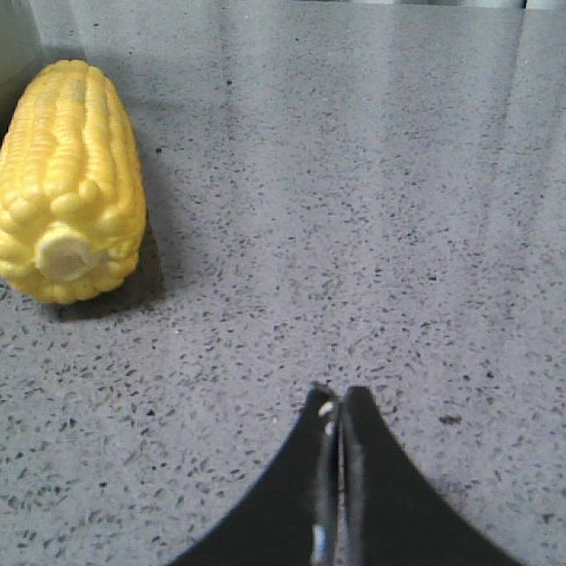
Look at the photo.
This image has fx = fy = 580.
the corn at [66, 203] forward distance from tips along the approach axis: 0.071 m
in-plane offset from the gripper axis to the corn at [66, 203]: 0.080 m to the left and 0.029 m up
